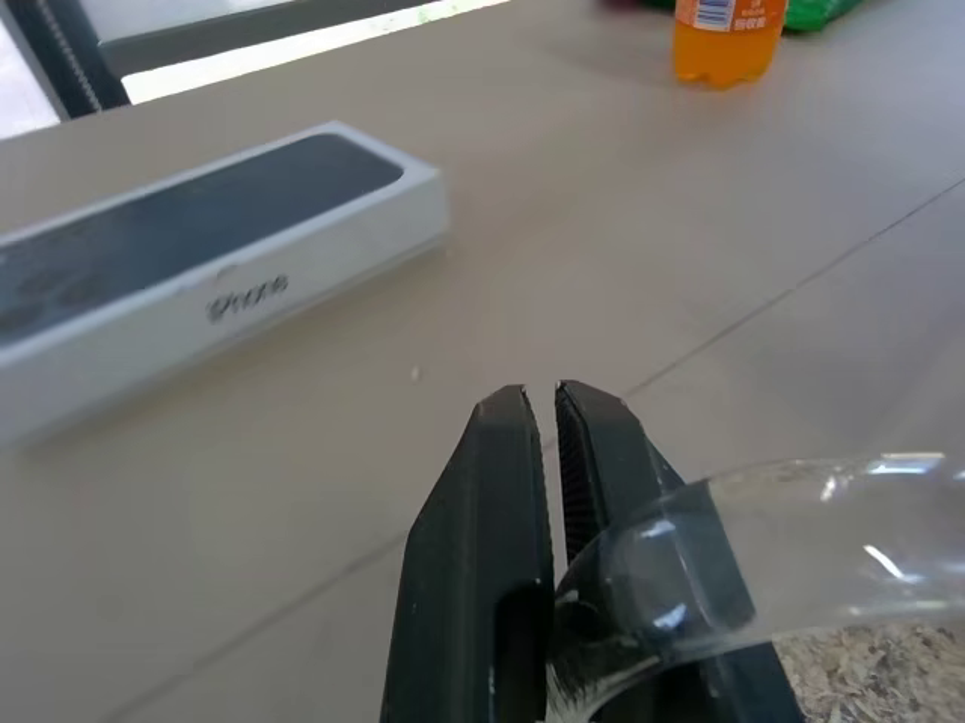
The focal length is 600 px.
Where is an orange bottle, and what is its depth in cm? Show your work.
Pixel: (726, 41)
Edge pixels: (674, 44), (777, 44)
Apparent span = 777 − 674 = 103 px
Actual span ≈ 5.8 cm
Depth = focal length × actual span / apparent span = 600 × 5.8 / 103 = 33.8 cm
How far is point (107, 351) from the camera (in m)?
0.18
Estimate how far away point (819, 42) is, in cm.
39.0
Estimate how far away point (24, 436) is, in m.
0.17
